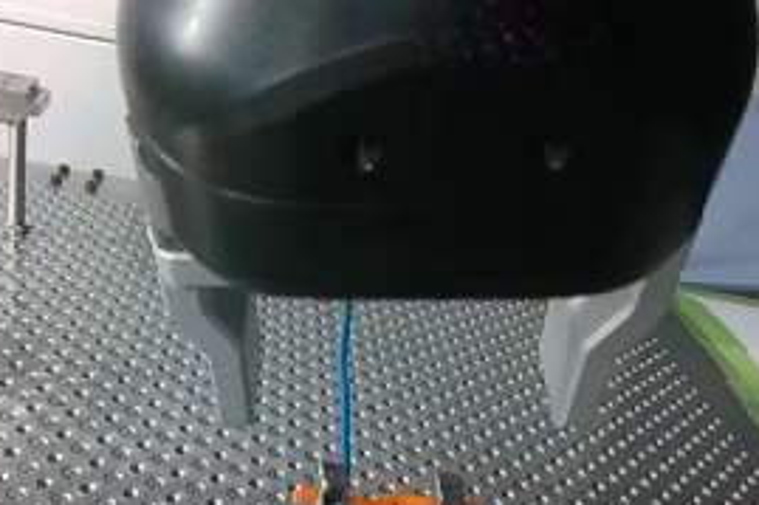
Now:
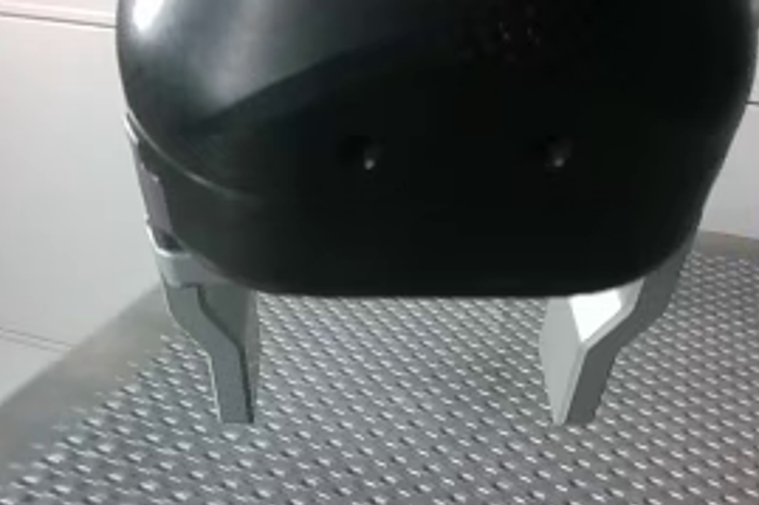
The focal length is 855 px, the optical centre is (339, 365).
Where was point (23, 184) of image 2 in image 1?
out of view
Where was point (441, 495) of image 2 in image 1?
out of view
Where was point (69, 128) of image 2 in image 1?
out of view
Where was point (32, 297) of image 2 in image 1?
out of view
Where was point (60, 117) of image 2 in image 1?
out of view
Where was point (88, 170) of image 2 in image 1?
out of view
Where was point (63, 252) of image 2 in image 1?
out of view
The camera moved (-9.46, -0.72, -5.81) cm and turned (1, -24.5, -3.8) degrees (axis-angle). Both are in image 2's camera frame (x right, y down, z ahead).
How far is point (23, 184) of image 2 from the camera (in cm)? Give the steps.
Same point in image 1: out of view, so can't triangulate
Depth by eye ≈ 167.1 cm
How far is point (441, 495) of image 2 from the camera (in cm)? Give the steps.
Same point in image 1: out of view, so can't triangulate
Depth by eye ≈ 47.1 cm
